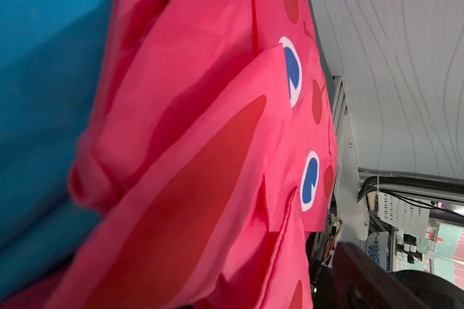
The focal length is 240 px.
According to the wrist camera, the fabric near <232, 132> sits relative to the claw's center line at 0.038 meters up.
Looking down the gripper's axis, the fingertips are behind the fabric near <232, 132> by 0.029 meters.
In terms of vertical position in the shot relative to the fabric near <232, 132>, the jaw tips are further down.
